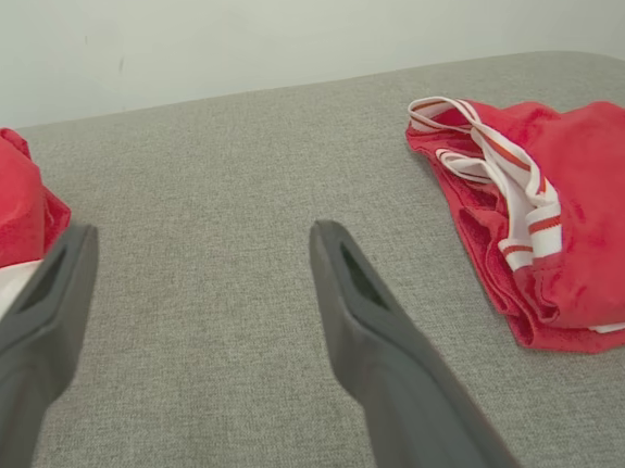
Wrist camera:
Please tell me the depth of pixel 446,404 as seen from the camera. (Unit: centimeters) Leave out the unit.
7.4

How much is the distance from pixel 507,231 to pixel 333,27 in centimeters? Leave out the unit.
44.2

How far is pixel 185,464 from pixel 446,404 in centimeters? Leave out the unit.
15.1

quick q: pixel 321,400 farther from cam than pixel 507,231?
nope

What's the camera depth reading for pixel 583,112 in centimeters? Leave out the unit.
31.0

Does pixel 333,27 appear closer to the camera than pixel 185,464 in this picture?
nope

